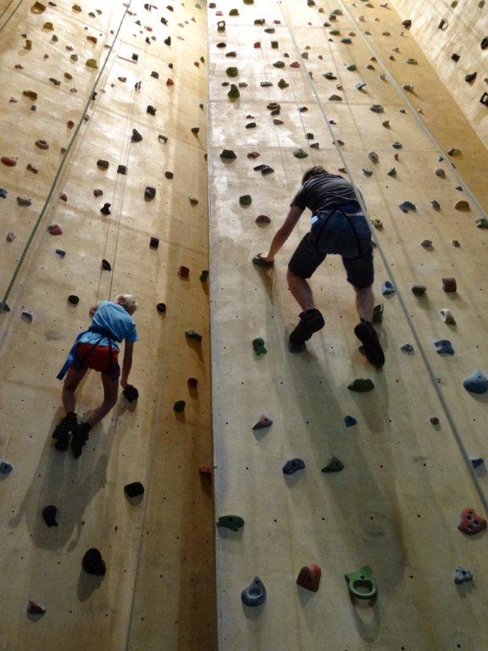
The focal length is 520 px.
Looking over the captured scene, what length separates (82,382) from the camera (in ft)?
8.48

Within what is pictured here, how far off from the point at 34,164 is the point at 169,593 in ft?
9.12

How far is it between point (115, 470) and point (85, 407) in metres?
0.35

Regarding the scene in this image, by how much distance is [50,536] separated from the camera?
2.11 meters

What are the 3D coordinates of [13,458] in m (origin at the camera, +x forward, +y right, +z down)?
(2.25, -1.00, 0.57)

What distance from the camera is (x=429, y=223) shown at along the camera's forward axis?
3.54m

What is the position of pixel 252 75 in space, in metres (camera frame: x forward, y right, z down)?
(5.04, 0.08, -2.42)

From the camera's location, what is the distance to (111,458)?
7.95 feet

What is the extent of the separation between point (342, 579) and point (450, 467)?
720mm

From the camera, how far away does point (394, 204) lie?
144 inches

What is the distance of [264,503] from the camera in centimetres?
219

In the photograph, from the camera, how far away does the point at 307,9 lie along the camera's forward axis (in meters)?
6.13

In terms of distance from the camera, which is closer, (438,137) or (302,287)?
(302,287)

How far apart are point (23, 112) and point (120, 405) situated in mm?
2467

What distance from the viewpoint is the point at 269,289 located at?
305 centimetres

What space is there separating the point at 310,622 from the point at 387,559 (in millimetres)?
388

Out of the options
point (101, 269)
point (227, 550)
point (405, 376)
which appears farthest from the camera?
point (101, 269)

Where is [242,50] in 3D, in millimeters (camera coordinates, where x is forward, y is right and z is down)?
(5430, -13, -2864)

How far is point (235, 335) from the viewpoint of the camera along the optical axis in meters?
2.82

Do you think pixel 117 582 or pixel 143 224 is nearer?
pixel 117 582

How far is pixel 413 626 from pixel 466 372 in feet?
4.21

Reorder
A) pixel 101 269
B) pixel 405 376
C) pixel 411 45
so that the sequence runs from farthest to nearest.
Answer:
pixel 411 45 → pixel 101 269 → pixel 405 376

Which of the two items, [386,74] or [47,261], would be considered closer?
[47,261]
